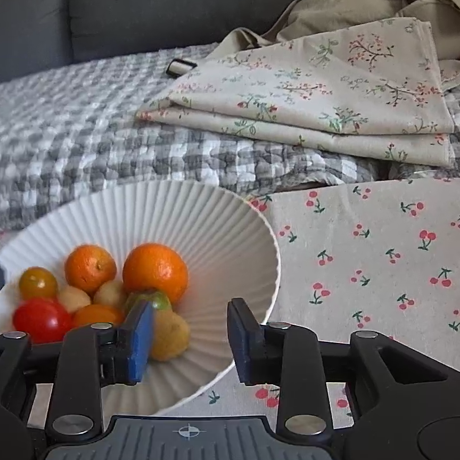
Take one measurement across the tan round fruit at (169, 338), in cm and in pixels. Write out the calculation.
True size ≈ 2.7 cm
Edges: (167, 360), (173, 311)
Apparent size = √((173 − 167)² + (360 − 311)²) = 49 px
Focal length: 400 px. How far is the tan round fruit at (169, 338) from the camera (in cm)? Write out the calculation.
Distance from the camera = focal length × true size ÷ apparent size = 400 × 2.7 ÷ 49 = 22.0 cm
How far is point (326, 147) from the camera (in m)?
0.328
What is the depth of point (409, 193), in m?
0.274
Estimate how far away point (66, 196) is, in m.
0.373
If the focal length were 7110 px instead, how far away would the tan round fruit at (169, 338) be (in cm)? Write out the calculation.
Distance from the camera = focal length × true size ÷ apparent size = 7110 × 2.7 ÷ 49 = 391.8 cm
